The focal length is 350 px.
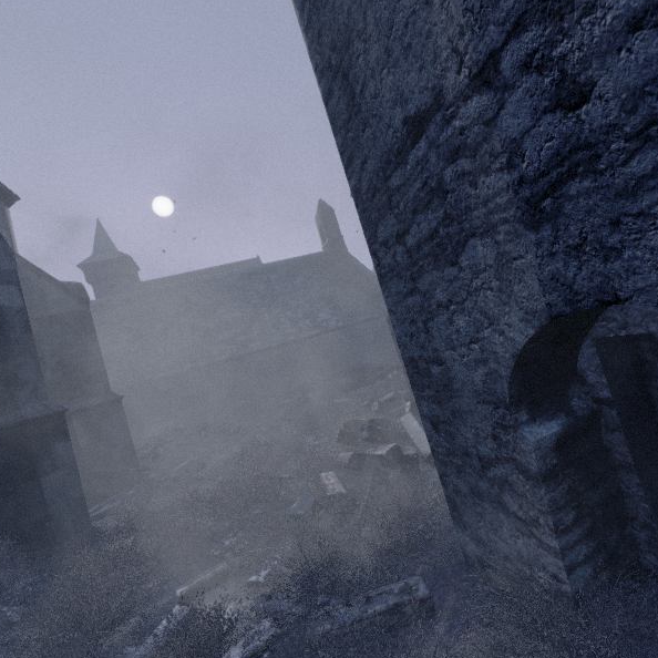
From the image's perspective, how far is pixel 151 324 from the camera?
21188 mm

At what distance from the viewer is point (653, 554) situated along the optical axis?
6.38ft

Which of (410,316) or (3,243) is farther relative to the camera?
(3,243)

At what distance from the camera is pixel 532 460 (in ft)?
6.17

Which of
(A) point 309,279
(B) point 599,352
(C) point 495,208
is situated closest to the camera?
(C) point 495,208

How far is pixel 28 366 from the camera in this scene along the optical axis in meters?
5.66

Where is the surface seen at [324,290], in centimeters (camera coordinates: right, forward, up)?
(-30, 2337, 253)

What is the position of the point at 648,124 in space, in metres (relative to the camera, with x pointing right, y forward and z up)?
(0.97, 1.05, 0.62)

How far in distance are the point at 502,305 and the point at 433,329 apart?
67cm

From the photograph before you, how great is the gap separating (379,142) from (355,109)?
1.38ft

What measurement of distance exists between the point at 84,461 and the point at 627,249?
399 inches

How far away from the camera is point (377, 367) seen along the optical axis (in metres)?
14.3

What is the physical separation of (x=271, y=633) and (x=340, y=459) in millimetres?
2614

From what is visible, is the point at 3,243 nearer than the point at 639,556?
No

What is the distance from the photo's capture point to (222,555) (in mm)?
3825

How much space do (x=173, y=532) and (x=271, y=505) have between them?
130cm

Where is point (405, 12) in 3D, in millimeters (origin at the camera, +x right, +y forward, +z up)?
(414, 1872, 1690)

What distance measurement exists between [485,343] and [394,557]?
2.33 m

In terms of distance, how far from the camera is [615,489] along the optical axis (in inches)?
78.8

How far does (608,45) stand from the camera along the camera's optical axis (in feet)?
3.57

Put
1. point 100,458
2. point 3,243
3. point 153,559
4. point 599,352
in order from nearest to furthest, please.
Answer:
point 599,352
point 153,559
point 3,243
point 100,458

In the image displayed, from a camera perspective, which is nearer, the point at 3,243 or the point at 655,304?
the point at 655,304

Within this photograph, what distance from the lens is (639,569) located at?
2.02 metres
